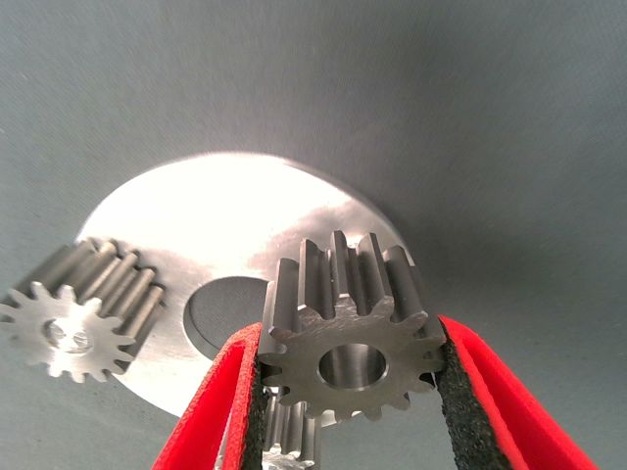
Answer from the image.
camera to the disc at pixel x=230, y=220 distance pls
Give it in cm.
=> Approx. 12.6 cm
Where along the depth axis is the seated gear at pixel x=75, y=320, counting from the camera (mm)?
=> Approx. 112 mm
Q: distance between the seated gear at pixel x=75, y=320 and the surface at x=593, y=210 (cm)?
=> Approx. 17.2 cm
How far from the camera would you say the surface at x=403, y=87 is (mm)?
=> Approx. 111 mm
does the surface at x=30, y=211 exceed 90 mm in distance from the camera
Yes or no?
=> Yes
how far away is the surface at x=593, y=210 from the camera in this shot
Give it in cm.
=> Approx. 12.9 cm
